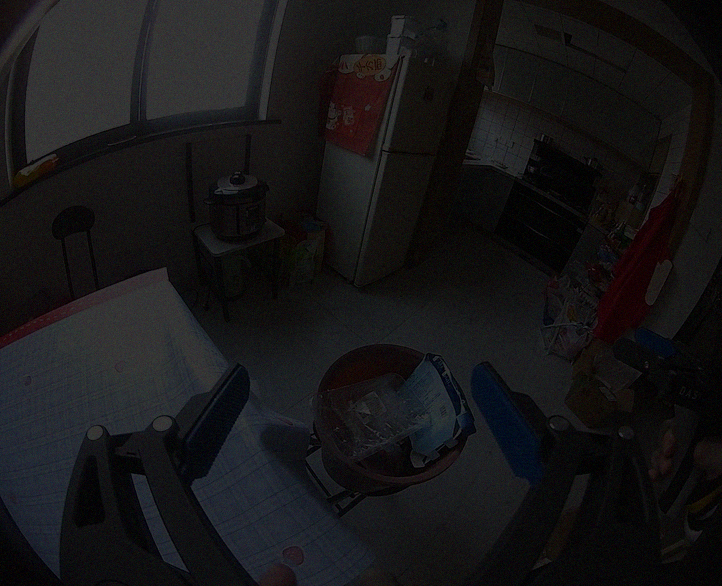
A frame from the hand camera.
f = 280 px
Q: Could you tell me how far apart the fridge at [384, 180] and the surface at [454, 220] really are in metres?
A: roughly 1.69 metres
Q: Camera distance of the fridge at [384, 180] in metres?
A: roughly 1.31 metres
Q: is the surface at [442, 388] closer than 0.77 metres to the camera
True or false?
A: true
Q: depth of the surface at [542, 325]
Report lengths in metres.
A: roughly 1.82 metres
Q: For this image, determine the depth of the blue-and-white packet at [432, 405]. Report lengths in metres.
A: roughly 0.43 metres
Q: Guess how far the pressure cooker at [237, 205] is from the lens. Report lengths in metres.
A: roughly 1.03 metres
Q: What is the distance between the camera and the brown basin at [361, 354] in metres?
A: roughly 0.48 metres
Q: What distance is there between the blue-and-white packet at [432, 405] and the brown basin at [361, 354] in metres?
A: roughly 0.15 metres
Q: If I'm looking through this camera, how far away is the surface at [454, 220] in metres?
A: roughly 2.75 metres
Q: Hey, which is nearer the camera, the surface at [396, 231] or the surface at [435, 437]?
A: the surface at [435, 437]
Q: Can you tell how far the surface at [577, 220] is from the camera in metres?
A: roughly 2.12 metres
